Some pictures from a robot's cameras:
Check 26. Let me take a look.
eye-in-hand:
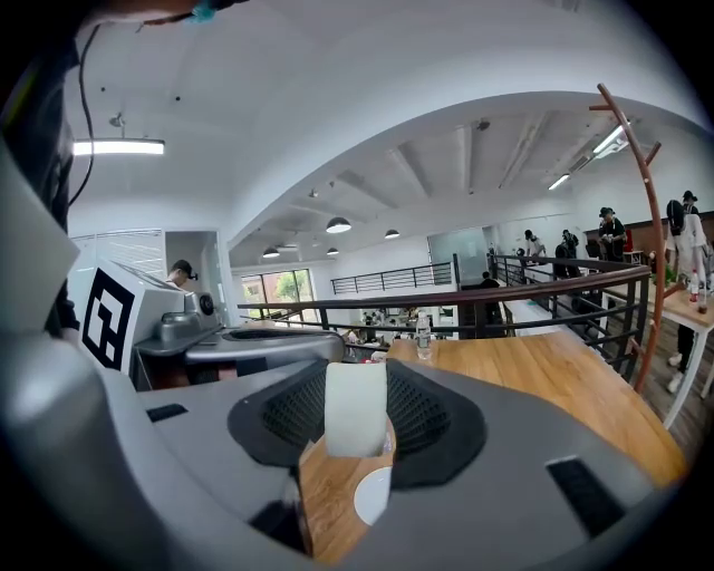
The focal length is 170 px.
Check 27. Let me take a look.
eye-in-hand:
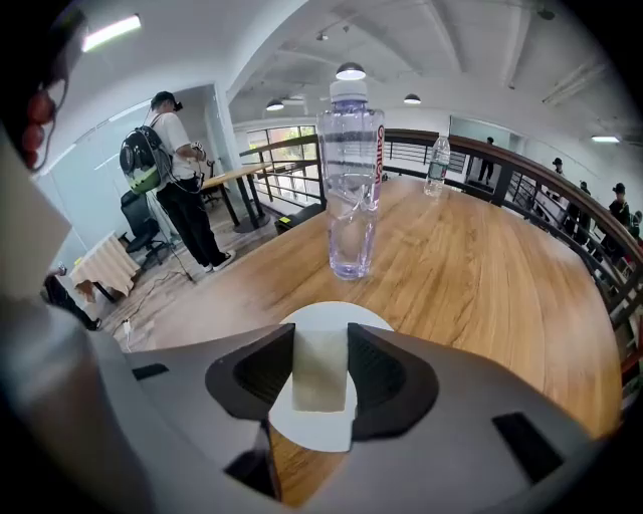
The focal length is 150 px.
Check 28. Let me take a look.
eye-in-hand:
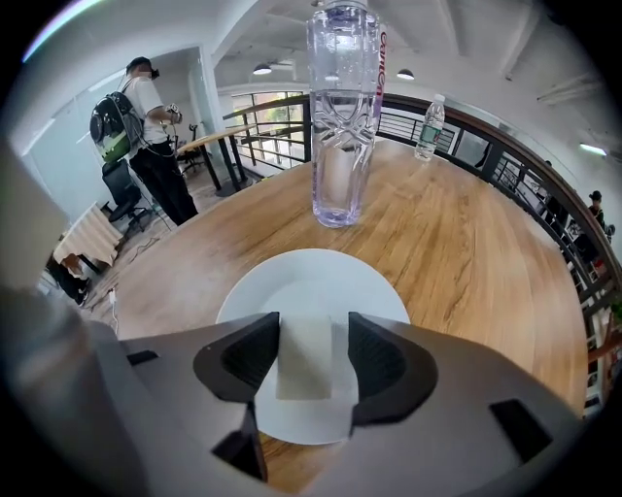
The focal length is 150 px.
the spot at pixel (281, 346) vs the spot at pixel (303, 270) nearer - the spot at pixel (281, 346)
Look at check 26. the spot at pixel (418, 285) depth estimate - 648 centimetres
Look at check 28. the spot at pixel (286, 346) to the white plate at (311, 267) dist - 7 centimetres
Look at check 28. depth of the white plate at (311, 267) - 14 centimetres
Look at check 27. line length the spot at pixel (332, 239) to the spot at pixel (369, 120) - 13 centimetres
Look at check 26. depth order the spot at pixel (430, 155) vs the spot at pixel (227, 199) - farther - the spot at pixel (430, 155)
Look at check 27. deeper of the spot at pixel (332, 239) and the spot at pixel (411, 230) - the spot at pixel (411, 230)
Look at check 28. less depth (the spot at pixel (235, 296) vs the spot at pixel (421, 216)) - the spot at pixel (235, 296)
